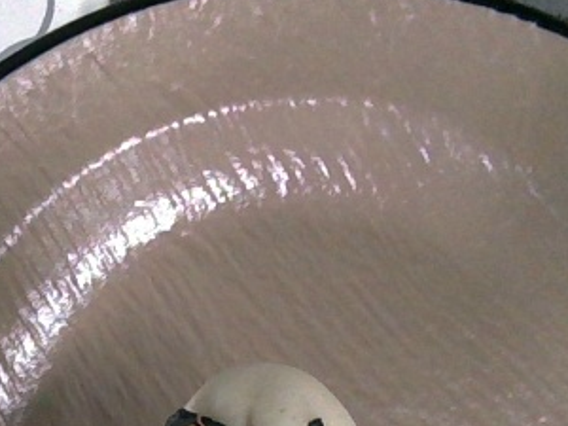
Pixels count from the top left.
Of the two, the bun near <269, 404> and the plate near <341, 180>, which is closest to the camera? the bun
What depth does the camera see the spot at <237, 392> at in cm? 9.3 centimeters
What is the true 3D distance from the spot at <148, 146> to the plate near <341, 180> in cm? 4.6 centimeters
